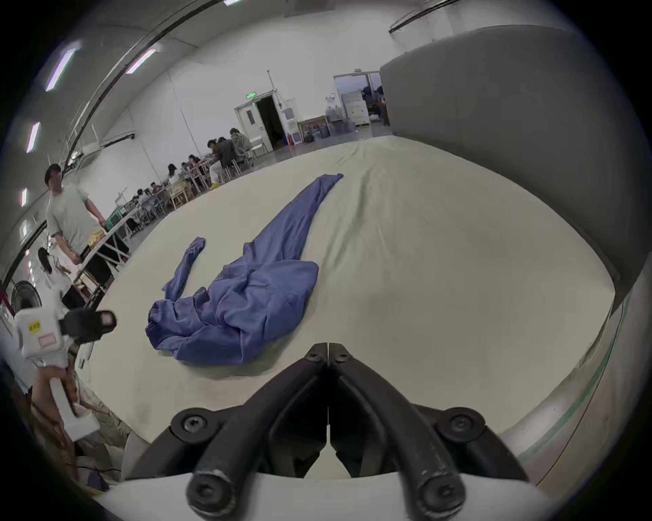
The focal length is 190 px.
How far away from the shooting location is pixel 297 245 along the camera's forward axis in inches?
14.93

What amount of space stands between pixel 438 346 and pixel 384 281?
0.121 m

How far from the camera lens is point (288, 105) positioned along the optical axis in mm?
5015

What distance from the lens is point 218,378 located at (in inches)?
8.57

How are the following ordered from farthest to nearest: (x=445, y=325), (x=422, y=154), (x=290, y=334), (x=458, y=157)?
(x=422, y=154)
(x=458, y=157)
(x=290, y=334)
(x=445, y=325)

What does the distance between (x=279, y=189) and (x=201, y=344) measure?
2.068ft

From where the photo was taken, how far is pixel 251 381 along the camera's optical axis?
0.684ft

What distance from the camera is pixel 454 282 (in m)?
0.233

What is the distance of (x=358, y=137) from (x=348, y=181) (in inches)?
191.67

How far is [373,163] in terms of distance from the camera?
0.669 meters

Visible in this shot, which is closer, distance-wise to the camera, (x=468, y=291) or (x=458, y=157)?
(x=468, y=291)

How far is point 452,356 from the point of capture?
168 mm

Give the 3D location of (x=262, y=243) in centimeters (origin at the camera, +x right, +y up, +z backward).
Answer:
(-14.2, 4.0, -41.7)

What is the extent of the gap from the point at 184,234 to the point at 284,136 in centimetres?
691.4

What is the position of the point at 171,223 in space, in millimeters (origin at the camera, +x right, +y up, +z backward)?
(-1017, 250, -998)

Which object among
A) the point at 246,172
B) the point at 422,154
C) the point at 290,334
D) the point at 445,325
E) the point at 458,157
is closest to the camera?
the point at 445,325

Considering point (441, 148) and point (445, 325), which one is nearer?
point (445, 325)

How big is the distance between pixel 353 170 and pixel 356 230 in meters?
0.392

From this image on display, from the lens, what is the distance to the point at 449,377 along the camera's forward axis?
153 millimetres

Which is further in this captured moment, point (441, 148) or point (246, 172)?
point (246, 172)

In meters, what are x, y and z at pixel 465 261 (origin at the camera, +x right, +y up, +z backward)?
(0.217, -0.001, -0.250)

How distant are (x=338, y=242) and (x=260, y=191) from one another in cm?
56.4

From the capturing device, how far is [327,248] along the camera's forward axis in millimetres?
361
